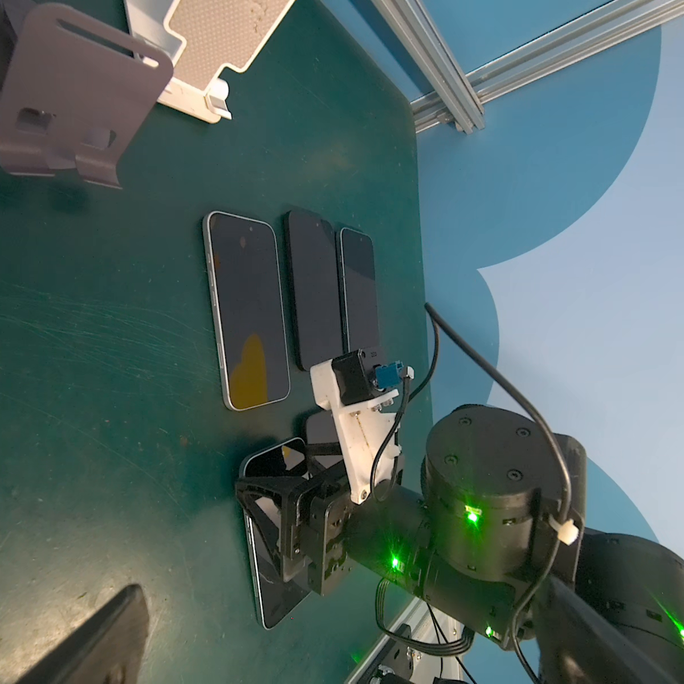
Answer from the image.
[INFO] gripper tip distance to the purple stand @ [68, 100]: 21.8 centimeters
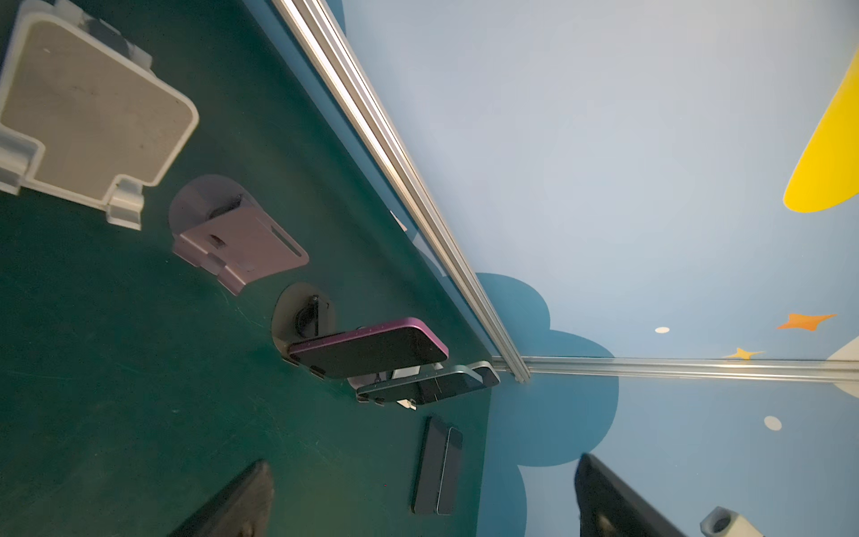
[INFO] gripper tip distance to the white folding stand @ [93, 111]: 22.4 centimeters
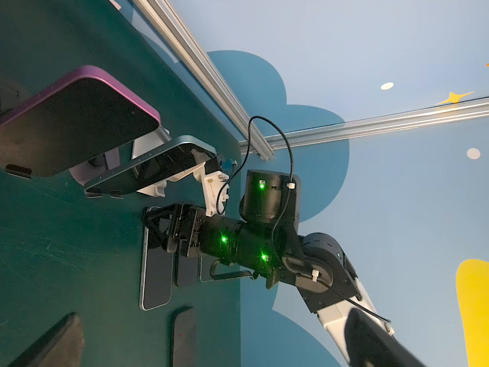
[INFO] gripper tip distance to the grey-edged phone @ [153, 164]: 19.5 centimeters
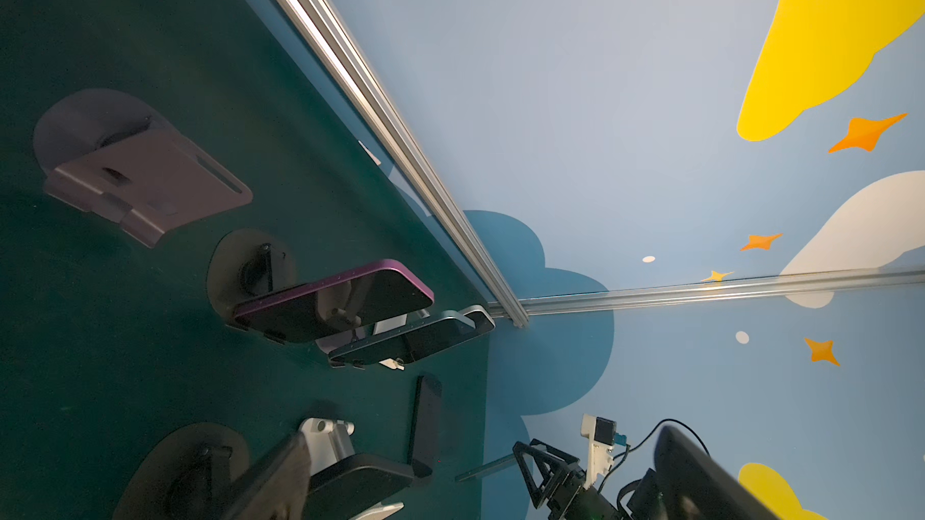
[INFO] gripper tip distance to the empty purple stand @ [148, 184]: 23.7 centimeters
